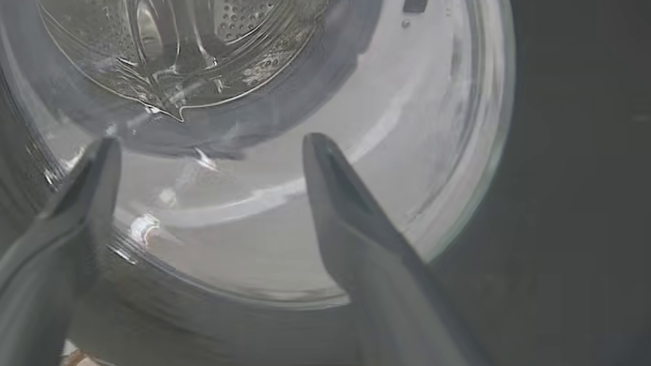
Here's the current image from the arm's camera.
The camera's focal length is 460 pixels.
Operator: what depth is the surface at (277, 57) at
(in inches) Digits only.
Robot: 17.7
Operator: what depth is the surface at (22, 64) at
(in inches) Digits only.
Robot: 13.0
Operator: what depth is the surface at (172, 51) at
(in inches) Digits only.
Robot: 16.2
